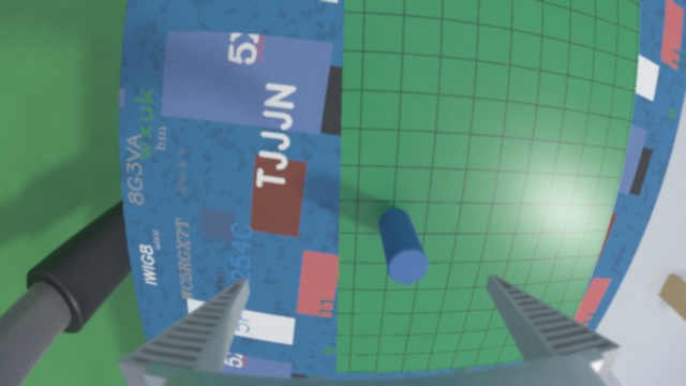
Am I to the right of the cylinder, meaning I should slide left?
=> No
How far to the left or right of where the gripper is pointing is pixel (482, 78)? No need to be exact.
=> Right 9 centimeters
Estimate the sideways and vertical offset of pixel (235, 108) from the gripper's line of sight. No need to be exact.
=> Left 9 centimeters and up 7 centimeters
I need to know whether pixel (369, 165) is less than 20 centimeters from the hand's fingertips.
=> Yes
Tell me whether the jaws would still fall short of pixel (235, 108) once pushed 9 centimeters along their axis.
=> Yes
